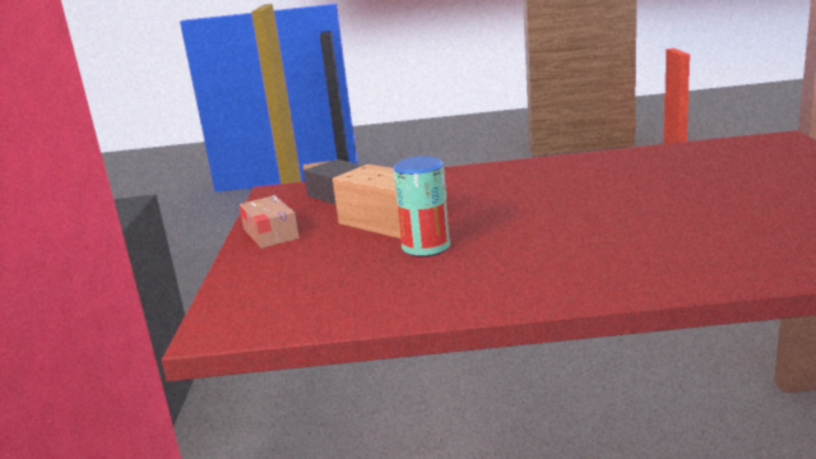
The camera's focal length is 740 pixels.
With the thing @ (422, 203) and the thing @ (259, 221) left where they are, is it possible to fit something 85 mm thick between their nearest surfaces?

yes

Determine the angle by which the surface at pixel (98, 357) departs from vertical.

0°

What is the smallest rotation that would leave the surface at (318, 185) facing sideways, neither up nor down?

0°

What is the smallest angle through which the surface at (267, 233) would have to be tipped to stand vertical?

0°

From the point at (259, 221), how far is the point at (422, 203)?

255 mm

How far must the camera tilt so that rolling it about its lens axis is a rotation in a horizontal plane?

68°

